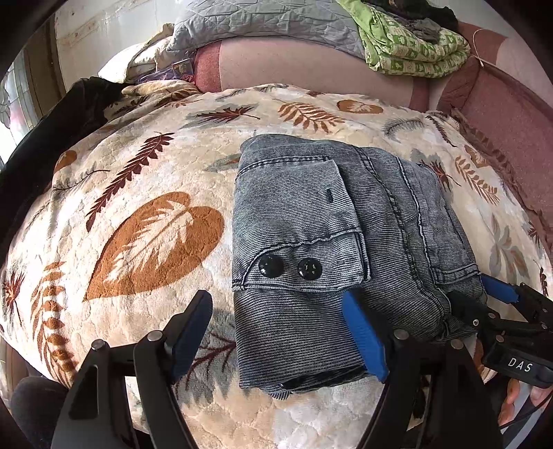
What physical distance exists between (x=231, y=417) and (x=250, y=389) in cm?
2.7

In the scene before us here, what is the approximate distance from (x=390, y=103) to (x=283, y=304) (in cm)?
69.5

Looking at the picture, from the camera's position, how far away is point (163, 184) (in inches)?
8.83

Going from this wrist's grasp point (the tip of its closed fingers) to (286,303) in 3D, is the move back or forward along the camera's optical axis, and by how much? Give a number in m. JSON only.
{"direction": "back", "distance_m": 0.021}

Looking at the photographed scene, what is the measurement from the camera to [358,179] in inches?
5.93

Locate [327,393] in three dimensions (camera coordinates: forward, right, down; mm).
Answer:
(109, 34, 103)

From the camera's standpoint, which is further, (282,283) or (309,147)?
(309,147)

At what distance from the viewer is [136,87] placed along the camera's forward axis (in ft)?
1.449

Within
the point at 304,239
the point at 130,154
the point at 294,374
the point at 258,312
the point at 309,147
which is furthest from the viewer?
the point at 130,154

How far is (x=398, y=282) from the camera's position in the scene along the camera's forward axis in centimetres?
11.6

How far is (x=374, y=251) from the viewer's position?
0.123 metres

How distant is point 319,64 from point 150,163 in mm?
542

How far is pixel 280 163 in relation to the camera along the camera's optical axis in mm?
170

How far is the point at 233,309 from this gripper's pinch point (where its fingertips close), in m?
0.035

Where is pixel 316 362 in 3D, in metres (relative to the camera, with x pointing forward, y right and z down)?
(0.089, 0.020, 0.061)

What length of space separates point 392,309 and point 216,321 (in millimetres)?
114

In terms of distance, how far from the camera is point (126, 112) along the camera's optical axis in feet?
1.287

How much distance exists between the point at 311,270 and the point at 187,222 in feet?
0.420

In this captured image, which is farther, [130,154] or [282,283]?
[130,154]

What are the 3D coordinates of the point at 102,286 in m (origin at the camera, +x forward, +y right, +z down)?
(0.139, -0.154, 0.043)

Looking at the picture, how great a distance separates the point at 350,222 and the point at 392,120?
1.402ft

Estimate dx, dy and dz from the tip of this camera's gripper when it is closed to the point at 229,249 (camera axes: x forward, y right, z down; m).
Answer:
(0.041, -0.037, -0.025)

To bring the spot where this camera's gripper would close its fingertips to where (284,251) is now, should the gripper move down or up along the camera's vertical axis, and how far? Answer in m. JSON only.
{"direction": "up", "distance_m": 0.026}

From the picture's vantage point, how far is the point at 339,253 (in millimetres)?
123

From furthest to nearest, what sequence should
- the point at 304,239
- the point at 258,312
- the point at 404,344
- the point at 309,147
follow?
1. the point at 309,147
2. the point at 304,239
3. the point at 258,312
4. the point at 404,344

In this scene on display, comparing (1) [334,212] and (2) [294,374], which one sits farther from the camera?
(1) [334,212]

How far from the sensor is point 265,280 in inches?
4.61
